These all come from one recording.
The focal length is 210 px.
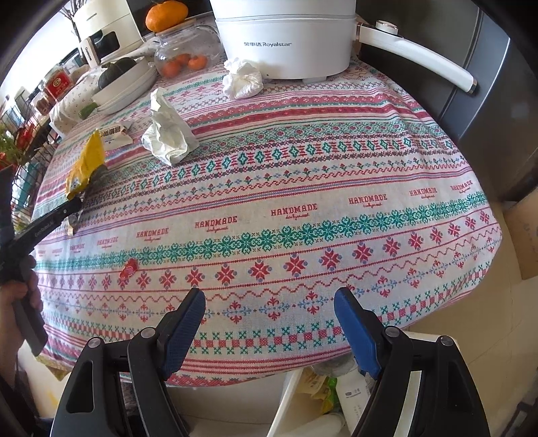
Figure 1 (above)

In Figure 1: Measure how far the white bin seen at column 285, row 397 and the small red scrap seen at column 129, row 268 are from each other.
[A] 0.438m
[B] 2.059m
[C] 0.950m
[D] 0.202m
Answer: [D] 0.202m
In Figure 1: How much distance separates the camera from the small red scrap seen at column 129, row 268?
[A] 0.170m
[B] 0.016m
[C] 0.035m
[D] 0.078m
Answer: [A] 0.170m
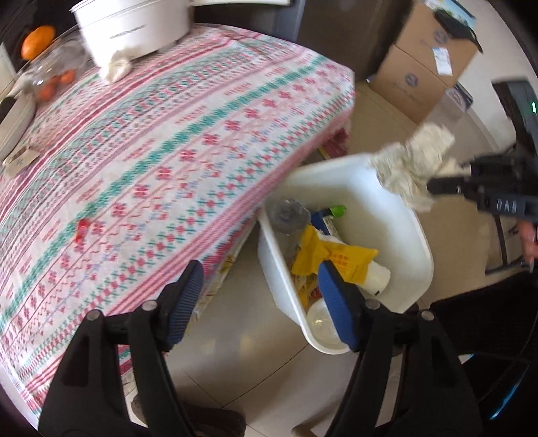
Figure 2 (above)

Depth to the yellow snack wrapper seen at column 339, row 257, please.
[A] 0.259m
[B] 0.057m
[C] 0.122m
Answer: [A] 0.259m
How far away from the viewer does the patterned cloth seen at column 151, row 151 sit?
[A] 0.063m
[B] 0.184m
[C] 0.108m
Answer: [B] 0.184m
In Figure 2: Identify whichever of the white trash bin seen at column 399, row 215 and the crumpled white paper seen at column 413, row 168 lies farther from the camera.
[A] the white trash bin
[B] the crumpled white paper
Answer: [A] the white trash bin
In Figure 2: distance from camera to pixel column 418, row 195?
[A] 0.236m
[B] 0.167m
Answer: [B] 0.167m
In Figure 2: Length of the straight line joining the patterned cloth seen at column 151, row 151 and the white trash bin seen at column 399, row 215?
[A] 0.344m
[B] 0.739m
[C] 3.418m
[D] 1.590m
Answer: [A] 0.344m
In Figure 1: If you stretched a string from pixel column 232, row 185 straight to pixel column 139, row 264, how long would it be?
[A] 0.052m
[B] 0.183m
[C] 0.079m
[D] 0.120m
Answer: [D] 0.120m
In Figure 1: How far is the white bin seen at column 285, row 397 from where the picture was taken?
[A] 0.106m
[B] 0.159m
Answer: [B] 0.159m
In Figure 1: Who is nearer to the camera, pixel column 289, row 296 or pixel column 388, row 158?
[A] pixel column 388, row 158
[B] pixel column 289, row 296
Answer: [B] pixel column 289, row 296
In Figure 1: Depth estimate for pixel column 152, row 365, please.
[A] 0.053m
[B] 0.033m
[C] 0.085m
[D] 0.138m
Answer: [A] 0.053m
